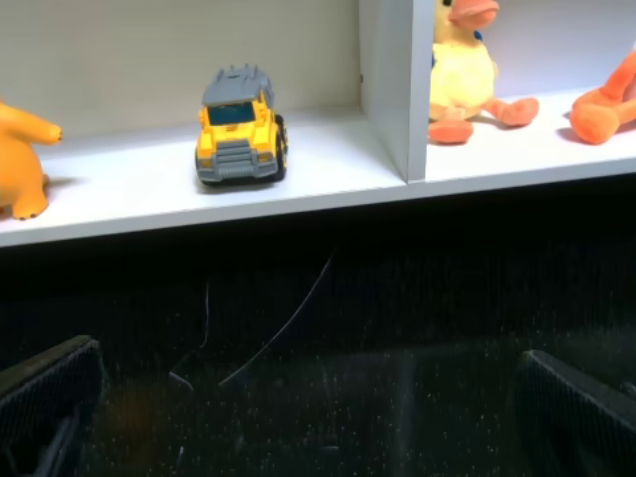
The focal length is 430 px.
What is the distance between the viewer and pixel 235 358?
0.30 metres

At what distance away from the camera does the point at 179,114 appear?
448mm

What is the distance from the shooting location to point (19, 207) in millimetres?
299

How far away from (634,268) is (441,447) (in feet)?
0.75

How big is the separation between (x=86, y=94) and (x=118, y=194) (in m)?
0.18

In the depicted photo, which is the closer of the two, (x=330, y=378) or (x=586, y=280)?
(x=330, y=378)

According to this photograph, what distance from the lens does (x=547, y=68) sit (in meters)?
0.43

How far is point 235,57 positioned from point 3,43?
0.22 meters

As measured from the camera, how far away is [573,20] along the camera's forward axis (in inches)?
16.39

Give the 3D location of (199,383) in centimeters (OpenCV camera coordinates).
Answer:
(-8.0, 9.8, 28.4)

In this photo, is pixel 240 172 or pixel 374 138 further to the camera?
pixel 374 138

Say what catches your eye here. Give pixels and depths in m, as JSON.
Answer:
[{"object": "dividing wall", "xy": [391, 86], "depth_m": 0.315}]

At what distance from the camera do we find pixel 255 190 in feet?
1.01

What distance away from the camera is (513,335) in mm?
301

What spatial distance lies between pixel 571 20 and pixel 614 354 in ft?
1.02

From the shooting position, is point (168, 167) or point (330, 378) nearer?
point (330, 378)

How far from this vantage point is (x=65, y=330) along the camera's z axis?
1.103 ft

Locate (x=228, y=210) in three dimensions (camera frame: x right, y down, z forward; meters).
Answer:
(-0.063, -0.020, 0.295)
